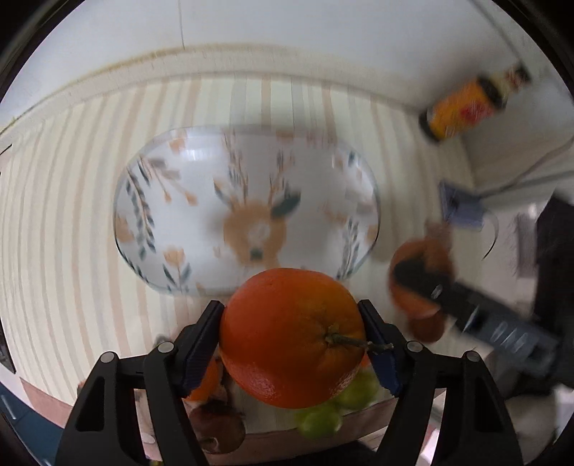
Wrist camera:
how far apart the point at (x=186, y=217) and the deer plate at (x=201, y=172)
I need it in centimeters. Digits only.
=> 5
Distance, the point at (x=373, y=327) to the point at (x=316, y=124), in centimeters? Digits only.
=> 27
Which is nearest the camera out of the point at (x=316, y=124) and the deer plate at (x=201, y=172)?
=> deer plate at (x=201, y=172)
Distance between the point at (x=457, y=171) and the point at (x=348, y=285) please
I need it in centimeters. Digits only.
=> 37
